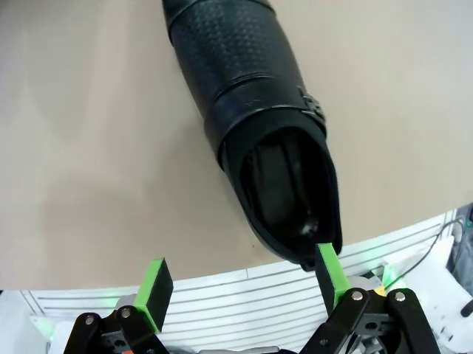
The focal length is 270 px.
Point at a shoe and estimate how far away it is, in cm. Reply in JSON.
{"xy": [247, 110], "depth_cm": 14.1}
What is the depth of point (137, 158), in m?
0.23
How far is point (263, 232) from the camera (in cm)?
17.4
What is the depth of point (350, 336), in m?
0.08
